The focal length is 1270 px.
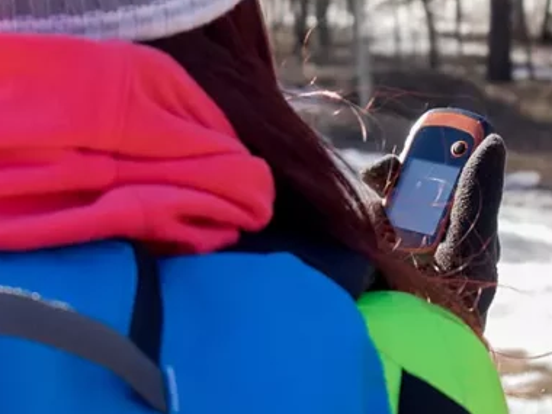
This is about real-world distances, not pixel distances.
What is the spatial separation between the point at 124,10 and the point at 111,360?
16 cm

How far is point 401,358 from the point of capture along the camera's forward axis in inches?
18.1

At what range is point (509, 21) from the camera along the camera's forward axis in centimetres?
888

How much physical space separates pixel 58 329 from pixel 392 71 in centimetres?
835

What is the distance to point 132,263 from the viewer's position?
457mm

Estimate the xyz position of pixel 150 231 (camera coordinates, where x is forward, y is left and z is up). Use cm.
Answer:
(47, 5, -1)

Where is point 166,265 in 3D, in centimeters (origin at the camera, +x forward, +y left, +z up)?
(47, 4, -2)

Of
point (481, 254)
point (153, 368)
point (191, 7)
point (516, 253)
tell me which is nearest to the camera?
point (153, 368)

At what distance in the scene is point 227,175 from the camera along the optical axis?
49cm

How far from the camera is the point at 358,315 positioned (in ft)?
1.48

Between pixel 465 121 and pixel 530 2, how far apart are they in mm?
11668

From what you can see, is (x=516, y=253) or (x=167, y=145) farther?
(x=516, y=253)

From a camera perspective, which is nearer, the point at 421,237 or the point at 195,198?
the point at 195,198

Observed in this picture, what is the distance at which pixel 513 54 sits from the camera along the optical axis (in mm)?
10328

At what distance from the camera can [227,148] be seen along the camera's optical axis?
1.64 feet

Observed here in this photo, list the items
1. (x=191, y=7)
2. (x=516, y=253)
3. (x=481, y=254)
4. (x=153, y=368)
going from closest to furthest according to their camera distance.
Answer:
(x=153, y=368), (x=191, y=7), (x=481, y=254), (x=516, y=253)

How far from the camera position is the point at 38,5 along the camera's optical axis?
493mm

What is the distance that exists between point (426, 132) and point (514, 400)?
2493mm

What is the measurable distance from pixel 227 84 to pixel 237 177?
57 millimetres

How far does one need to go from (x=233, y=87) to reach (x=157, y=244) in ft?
0.29

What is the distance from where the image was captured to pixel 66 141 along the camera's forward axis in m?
0.45

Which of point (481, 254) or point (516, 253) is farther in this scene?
point (516, 253)

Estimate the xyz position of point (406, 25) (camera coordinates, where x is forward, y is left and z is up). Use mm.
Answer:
(11058, -1131, 1580)
